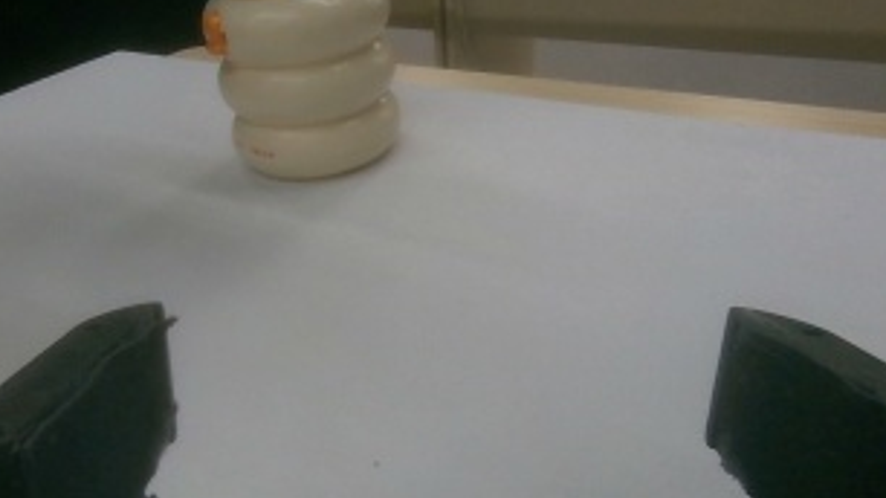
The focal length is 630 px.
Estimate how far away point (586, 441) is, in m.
0.201
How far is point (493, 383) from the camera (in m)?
0.225
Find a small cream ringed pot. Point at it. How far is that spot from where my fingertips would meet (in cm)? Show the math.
Where the fingertips would meet: pixel (430, 337), depth ≈ 11.2 cm
Small cream ringed pot: pixel (308, 68), depth ≈ 32.6 cm
Forward = object depth - fingertip depth = 32.6 - 11.2 = 21.4 cm
Right of the fingertips ≈ -4.6 cm
Down from the fingertips ≈ -12.4 cm
Straight-line distance = √(forward² + right² + down²) = √(21.4² + (-4.6)² + (-12.4)²) = 25.2 cm
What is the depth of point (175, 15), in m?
0.831
